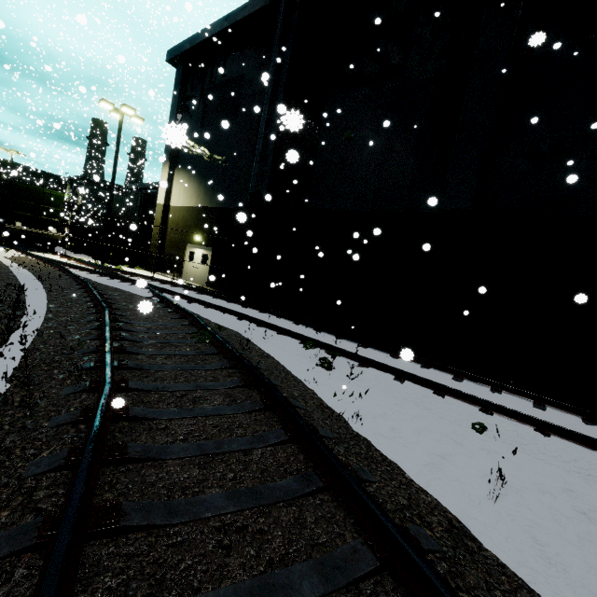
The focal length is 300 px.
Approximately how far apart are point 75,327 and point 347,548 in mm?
6492

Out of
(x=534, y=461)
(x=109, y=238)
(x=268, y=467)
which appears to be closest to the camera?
(x=268, y=467)

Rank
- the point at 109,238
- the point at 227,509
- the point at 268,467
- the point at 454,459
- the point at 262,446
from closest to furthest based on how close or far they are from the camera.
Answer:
the point at 227,509 < the point at 268,467 < the point at 262,446 < the point at 454,459 < the point at 109,238

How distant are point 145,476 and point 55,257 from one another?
20828 mm

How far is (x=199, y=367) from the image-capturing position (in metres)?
5.20

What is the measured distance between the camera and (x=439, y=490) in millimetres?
3312

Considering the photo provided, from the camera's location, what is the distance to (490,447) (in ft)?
15.0

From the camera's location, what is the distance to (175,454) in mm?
2906

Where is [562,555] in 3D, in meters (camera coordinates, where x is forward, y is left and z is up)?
(2.72, -2.40, -2.34)

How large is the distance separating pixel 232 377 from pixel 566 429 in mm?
5764

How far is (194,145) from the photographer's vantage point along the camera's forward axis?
20.4 m

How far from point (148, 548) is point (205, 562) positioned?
391mm

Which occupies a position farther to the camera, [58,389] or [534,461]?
[534,461]

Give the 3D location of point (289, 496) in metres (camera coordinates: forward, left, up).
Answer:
(2.64, 0.08, -1.75)

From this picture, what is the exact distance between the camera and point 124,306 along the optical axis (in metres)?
8.83

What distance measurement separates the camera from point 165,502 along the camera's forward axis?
2332mm

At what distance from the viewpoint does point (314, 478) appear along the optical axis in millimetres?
2859

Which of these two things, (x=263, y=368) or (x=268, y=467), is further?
(x=263, y=368)

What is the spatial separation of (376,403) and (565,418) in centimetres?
438

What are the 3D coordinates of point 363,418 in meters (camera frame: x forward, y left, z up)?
(4.73, -1.03, -1.90)

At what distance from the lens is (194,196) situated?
66.0ft

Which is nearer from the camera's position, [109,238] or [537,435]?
[537,435]

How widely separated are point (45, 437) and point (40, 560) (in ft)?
4.55
